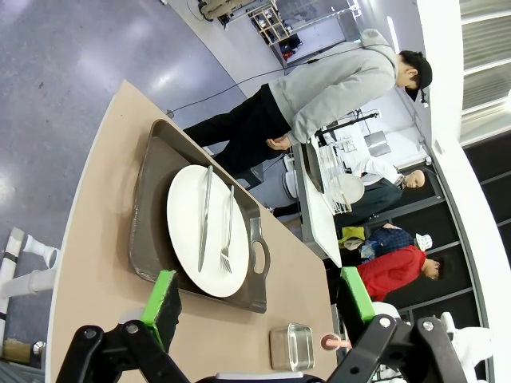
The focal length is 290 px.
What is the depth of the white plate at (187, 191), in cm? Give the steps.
Real span ≈ 25.1 cm
Edges: (186, 167), (229, 295)
Span in pixels = √((229 - 186)² + (295 - 167)²) = 135 px
Depth = focal length · real span / span in pixels = 290 · 25.1 / 135 = 53.9 cm
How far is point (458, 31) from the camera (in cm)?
225.5
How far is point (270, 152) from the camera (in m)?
1.35
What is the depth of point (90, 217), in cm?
33.3
